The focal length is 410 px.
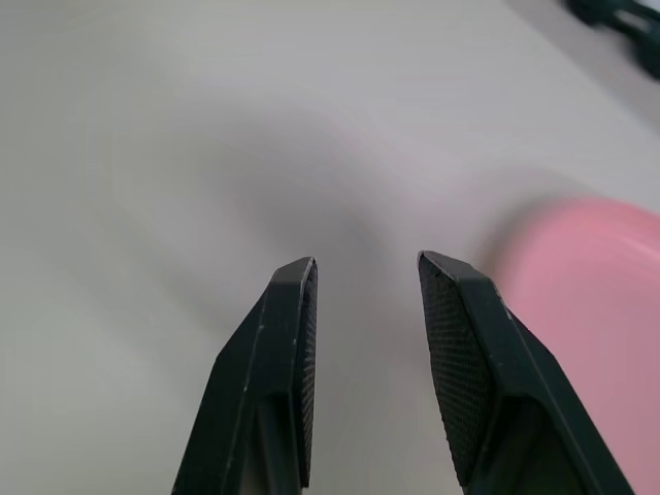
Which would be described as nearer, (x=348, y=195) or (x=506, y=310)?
(x=506, y=310)

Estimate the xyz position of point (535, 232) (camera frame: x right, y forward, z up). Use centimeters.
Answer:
(10.6, 20.5, 0.7)

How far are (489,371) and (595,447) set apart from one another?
0.054 feet

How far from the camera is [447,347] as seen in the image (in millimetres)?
77

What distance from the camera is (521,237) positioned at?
205mm

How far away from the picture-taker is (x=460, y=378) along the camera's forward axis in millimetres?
70

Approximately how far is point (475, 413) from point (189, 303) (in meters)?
0.106

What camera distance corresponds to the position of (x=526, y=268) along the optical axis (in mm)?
196

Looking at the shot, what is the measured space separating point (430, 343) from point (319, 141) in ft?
0.438

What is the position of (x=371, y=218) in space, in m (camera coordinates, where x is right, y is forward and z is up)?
(0.021, 0.185, 0.013)

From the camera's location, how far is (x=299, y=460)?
67 mm

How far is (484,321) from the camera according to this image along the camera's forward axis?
6.6 centimetres

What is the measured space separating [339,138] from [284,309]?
0.490 feet

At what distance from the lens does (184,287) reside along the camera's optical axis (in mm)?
145

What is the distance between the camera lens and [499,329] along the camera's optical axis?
65mm

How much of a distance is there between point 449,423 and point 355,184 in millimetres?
133

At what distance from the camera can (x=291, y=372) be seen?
0.061 m

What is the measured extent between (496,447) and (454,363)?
1.5 centimetres

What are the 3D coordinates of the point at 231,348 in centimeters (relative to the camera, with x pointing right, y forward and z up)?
(-1.5, 6.6, -1.6)
